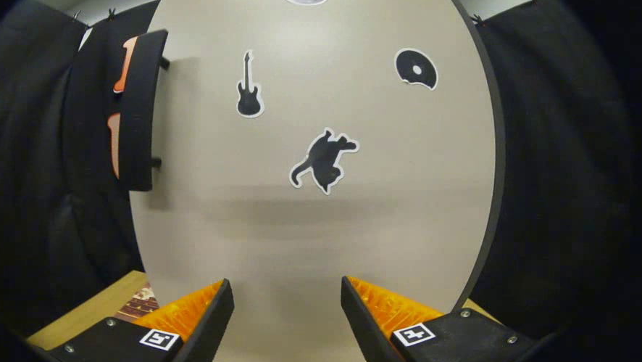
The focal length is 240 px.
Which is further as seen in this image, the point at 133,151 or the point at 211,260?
the point at 211,260

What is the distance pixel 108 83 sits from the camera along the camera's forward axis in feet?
2.244

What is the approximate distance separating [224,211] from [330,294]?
12.9 cm

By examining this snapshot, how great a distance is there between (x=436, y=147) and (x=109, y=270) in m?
1.366

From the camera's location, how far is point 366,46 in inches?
6.92

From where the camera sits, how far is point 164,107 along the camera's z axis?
154 mm

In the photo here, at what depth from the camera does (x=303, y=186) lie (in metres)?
0.178

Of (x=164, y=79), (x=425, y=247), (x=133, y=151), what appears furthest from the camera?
(x=425, y=247)

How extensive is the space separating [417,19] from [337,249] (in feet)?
0.923

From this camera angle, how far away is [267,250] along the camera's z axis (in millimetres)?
179

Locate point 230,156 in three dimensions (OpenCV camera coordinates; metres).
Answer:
(-0.069, -0.022, 0.168)

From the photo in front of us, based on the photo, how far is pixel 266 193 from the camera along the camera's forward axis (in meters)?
0.175

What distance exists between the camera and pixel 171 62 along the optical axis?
0.150 meters

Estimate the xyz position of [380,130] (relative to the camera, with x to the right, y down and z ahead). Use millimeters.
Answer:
(50, -47, 184)

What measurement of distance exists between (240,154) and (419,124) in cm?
15.6

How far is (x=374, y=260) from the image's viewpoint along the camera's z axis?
194mm

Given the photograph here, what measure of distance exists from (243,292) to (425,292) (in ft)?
0.619

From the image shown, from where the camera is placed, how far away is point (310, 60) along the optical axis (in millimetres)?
170

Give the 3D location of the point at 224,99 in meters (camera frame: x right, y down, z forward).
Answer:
(-0.076, -0.074, 0.163)

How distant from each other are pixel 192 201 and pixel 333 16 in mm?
232

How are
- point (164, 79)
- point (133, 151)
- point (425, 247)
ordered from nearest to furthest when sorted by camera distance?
1. point (133, 151)
2. point (164, 79)
3. point (425, 247)
